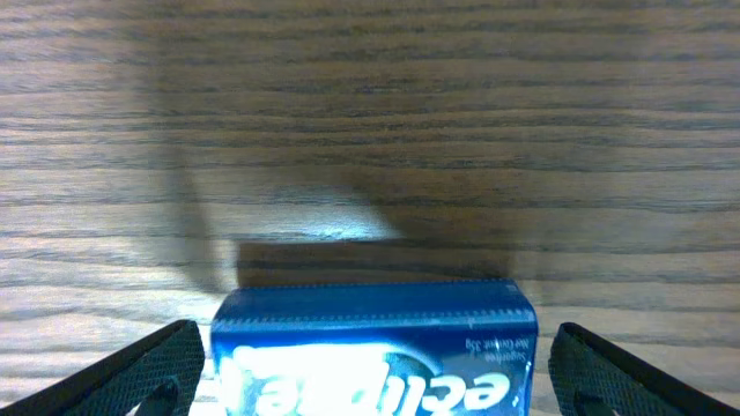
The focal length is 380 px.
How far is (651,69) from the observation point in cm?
8.8

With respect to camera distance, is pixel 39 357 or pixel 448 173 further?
pixel 39 357

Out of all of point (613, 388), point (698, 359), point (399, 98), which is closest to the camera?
point (613, 388)

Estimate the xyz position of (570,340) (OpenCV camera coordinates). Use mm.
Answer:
(46, 30, 86)

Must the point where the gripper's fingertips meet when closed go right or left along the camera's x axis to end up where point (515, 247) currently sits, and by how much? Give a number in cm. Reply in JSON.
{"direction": "right", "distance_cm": 4.0}

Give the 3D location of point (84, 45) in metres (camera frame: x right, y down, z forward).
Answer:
(-0.069, -0.039, 0.089)

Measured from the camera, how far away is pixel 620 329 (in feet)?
0.364

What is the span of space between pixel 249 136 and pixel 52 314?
0.086m

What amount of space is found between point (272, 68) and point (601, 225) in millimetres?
94

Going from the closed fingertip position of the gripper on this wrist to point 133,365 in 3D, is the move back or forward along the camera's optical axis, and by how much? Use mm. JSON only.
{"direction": "back", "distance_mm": 25}

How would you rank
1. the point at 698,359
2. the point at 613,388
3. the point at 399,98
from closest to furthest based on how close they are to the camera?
1. the point at 613,388
2. the point at 399,98
3. the point at 698,359

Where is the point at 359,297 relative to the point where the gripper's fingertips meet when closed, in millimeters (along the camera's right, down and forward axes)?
(-3, -10, 3)

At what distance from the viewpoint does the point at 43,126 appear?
95 mm

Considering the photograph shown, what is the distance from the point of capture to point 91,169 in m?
0.098

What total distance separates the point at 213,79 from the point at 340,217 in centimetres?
4.6

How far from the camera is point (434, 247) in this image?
104 millimetres

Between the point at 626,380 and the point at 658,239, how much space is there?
52 millimetres

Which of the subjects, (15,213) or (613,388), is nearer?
(613,388)

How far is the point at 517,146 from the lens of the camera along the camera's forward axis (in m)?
0.094

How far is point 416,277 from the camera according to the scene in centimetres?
10.7

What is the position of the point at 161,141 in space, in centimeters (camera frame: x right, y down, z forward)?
(-5.4, -1.7, 9.6)

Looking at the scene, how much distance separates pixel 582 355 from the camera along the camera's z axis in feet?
0.266

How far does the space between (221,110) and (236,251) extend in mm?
38

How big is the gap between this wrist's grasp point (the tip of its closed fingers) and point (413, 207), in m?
0.036

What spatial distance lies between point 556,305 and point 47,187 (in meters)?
0.146

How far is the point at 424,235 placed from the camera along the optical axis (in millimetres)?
102
